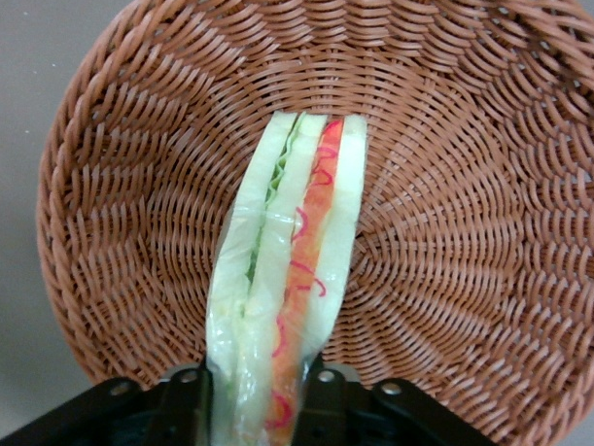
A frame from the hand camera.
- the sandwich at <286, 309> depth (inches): 5.2
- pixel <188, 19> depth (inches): 6.5
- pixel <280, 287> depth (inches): 5.4
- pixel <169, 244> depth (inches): 8.9
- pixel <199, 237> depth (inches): 8.8
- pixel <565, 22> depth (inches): 5.8
